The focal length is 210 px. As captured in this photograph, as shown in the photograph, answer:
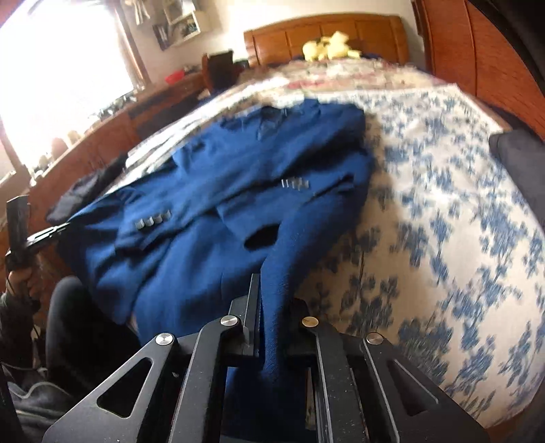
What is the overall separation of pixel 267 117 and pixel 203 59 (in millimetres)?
1076

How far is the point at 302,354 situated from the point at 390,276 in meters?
0.114

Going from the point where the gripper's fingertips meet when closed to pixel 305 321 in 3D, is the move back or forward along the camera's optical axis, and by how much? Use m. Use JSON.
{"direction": "back", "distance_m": 0.049}

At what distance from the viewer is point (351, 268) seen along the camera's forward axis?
161 millimetres

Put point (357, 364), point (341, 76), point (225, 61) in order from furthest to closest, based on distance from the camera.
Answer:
point (225, 61), point (341, 76), point (357, 364)

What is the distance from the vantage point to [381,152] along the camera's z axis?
29.5 cm

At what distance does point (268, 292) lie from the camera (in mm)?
103

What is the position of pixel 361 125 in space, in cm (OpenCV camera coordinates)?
(16.8, -18.0, 31.7)

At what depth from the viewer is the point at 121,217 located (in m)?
0.307

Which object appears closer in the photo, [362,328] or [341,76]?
[362,328]

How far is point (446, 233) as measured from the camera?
0.152 m

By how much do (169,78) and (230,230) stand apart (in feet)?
7.077

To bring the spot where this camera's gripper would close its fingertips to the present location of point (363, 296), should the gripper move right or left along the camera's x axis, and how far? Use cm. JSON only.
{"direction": "right", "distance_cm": 7.2}

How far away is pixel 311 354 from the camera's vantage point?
2.60 inches

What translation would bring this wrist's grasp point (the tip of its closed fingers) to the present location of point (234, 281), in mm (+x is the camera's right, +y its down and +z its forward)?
(-29, 10, 45)

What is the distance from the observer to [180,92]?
1.447 m

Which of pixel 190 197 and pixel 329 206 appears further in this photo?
pixel 190 197

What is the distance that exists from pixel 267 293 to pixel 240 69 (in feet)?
6.522

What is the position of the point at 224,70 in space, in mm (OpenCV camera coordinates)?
(-332, -1220, 1285)

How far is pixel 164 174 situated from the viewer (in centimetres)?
41.0

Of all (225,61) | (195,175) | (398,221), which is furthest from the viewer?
(225,61)

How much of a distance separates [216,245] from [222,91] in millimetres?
1423

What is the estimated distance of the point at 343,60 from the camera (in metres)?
1.093

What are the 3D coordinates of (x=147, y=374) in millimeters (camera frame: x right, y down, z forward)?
(-41, 51, 50)

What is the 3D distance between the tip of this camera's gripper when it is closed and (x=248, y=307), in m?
0.039

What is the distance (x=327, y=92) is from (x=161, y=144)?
0.644m
